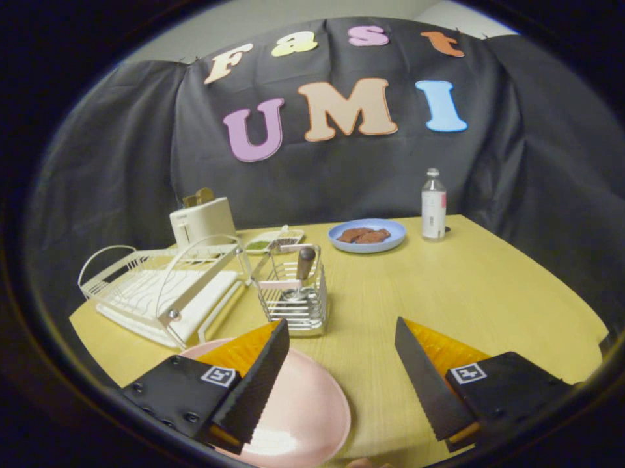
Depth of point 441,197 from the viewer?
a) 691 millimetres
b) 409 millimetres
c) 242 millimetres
b) 409 millimetres
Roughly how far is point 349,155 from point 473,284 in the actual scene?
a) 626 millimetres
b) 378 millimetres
a) 626 millimetres
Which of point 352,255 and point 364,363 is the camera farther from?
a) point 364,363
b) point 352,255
b) point 352,255
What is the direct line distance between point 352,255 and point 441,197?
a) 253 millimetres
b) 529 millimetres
a) 253 millimetres
